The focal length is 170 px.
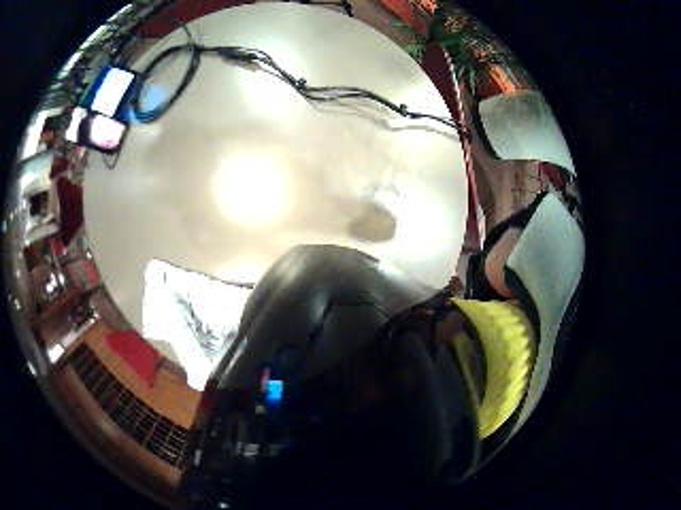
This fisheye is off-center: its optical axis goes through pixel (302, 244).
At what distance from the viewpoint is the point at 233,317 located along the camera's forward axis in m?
0.252

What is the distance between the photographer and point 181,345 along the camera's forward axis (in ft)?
0.965

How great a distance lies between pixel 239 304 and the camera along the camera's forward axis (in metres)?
0.245

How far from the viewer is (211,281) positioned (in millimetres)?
245

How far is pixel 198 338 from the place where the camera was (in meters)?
0.277
